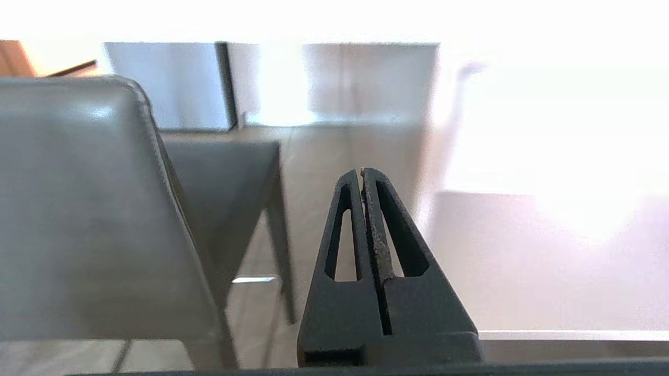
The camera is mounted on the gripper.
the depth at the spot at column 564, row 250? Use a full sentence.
From where the picture was taken, the spot at column 564, row 250 is about 57.1 centimetres away.

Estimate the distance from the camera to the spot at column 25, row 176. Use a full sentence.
The spot at column 25, row 176 lies at roughly 22.7 centimetres from the camera.

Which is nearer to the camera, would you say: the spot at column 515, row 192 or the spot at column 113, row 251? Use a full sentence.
Of the spot at column 515, row 192 and the spot at column 113, row 251, the shallower in depth is the spot at column 113, row 251.

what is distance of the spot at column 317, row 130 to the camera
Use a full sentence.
Relative to the camera, the spot at column 317, row 130 sits at a depth of 210.7 centimetres.

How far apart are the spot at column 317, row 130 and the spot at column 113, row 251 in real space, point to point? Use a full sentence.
The straight-line distance between the spot at column 317, row 130 and the spot at column 113, row 251 is 188.9 centimetres.

